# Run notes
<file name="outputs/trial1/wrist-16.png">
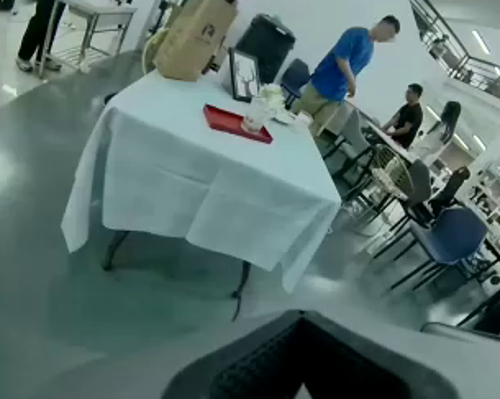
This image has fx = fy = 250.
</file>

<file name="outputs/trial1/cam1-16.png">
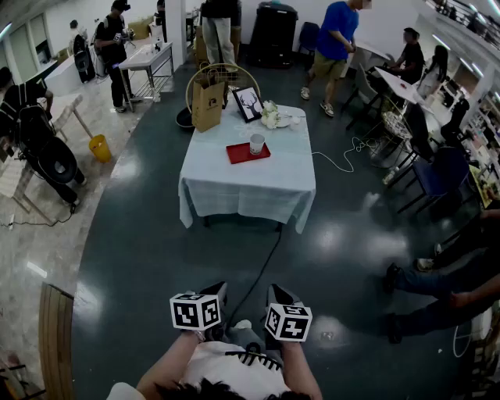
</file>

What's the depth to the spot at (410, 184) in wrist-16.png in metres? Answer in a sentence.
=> The camera sees the spot at (410, 184) in wrist-16.png at a depth of 1.78 m.
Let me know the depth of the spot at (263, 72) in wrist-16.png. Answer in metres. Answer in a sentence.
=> The range from the camera to the spot at (263, 72) in wrist-16.png is 2.81 m.
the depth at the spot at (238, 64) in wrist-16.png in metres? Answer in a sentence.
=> The picture puts the spot at (238, 64) in wrist-16.png at a depth of 0.85 m.
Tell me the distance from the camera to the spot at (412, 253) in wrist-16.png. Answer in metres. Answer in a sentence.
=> Measured from the camera, the spot at (412, 253) in wrist-16.png is 2.23 m away.
